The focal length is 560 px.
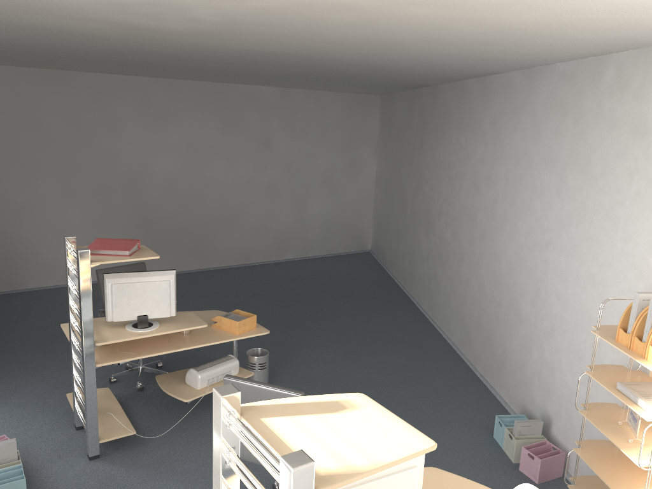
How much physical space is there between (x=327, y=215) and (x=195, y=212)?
101 inches

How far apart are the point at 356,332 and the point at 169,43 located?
3.97 metres

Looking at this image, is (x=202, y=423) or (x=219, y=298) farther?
(x=219, y=298)

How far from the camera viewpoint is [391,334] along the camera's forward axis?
22.3ft

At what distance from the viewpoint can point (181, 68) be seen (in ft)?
21.0

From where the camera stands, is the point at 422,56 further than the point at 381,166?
No

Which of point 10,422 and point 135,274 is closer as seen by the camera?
point 135,274

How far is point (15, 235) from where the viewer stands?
7626mm

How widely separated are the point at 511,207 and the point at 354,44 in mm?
2231

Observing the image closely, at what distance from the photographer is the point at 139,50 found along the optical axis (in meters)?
4.77

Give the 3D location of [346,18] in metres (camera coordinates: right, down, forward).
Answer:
(0.10, -1.15, 2.86)

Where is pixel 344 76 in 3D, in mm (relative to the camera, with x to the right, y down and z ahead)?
(208, -1934, 6485)

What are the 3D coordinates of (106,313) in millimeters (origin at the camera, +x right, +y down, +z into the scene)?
(-1643, 516, 4217)

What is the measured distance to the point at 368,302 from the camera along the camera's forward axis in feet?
26.1

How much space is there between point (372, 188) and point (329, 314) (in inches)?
162

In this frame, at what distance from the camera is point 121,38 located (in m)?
4.03

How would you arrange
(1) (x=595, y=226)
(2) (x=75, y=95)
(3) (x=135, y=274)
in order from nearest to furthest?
(1) (x=595, y=226) → (3) (x=135, y=274) → (2) (x=75, y=95)

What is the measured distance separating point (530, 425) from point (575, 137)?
2179mm

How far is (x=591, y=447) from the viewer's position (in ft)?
11.1

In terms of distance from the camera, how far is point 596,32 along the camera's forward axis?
2.97 meters

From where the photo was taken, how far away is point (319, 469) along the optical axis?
166 cm

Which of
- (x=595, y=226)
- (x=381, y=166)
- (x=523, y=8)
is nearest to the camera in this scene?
(x=523, y=8)

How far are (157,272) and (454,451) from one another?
2684mm
